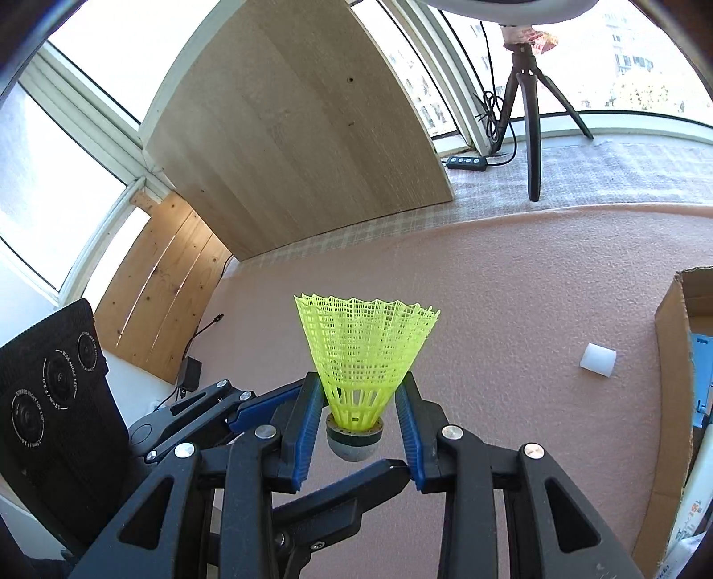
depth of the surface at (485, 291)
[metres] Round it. Approximately 0.25 m.
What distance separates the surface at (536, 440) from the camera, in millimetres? About 162 mm.
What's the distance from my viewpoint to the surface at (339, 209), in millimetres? Close to 428 mm.
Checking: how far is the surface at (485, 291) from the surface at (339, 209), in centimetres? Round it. Estimated: 28 cm.
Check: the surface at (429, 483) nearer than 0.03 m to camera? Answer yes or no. No.
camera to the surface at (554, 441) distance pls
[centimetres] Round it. It's about 15 cm away.
